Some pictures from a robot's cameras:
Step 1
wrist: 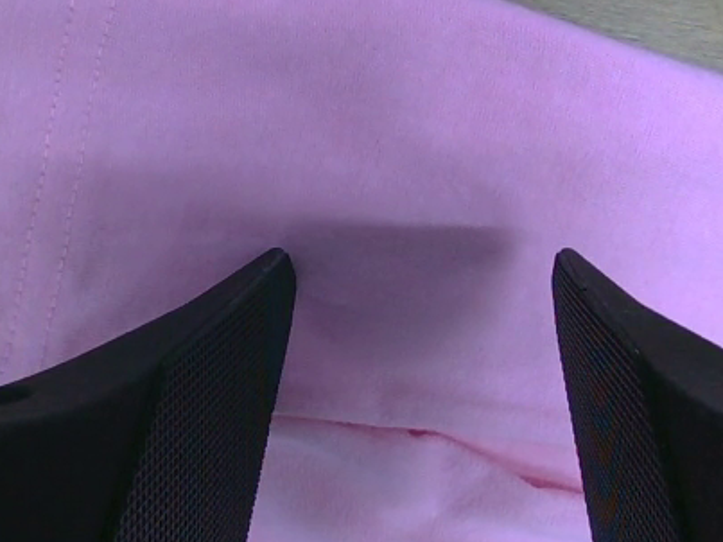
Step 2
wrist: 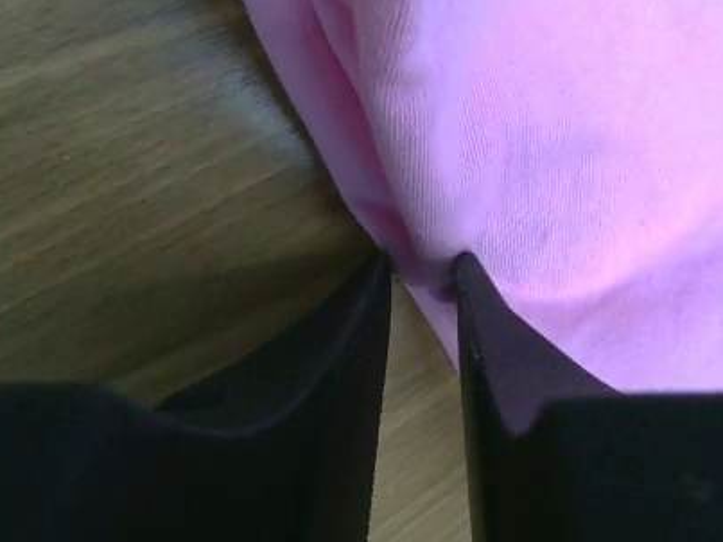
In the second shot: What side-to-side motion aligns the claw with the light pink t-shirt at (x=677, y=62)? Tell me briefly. 5.7 cm to the right, more or less.
